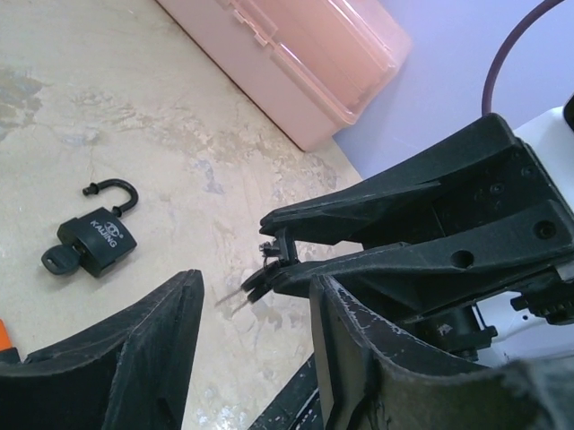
The black padlock at (98, 244) from the desk at (114, 116), distance? Tell me briefly.
It's about 19.3 cm.

Can you tell how far the desk at (114, 116) is from the camera? Tell me briefly.
About 46.4 cm.

Which of the point at (260, 396) and the black padlock at (98, 244) is at the greater distance from the camera? Tell me briefly.
The point at (260, 396) is further away.

Tell me the distance from the viewpoint to the point at (295, 113). Tell me briefly.
About 63.5 cm from the camera.

Depth estimate for the point at (105, 165), please. Tell me briefly.
I'd estimate 42.4 cm.

Does the camera see the point at (247, 332) from a shorter distance than the point at (195, 83)?
yes

Given the point at (443, 24) and the point at (122, 363), return the one closer to the camera. Tell me briefly.
The point at (122, 363), I think.

